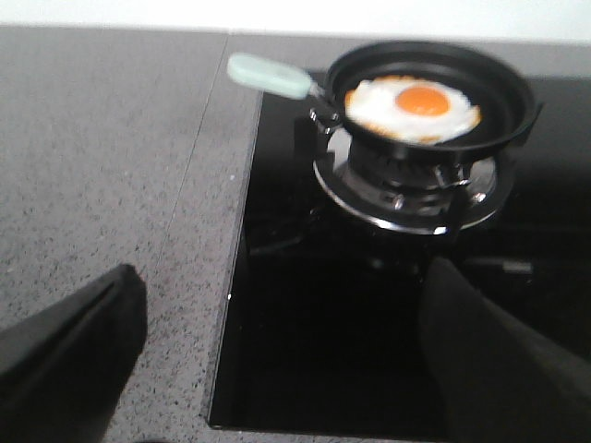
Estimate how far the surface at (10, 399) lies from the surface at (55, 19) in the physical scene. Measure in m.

0.692 meters

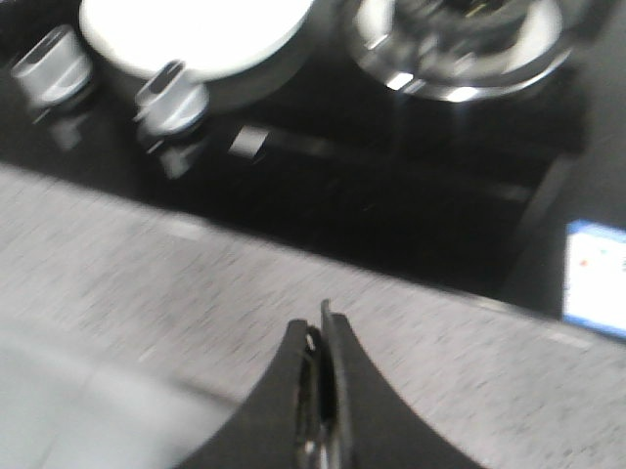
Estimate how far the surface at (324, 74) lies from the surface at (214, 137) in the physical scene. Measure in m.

0.100 meters

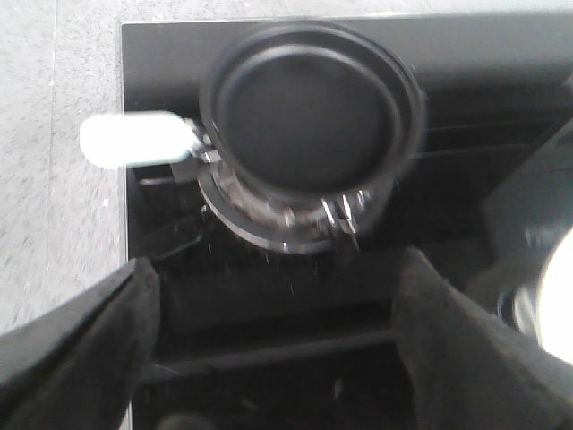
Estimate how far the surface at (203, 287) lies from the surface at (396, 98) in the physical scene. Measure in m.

0.210 meters

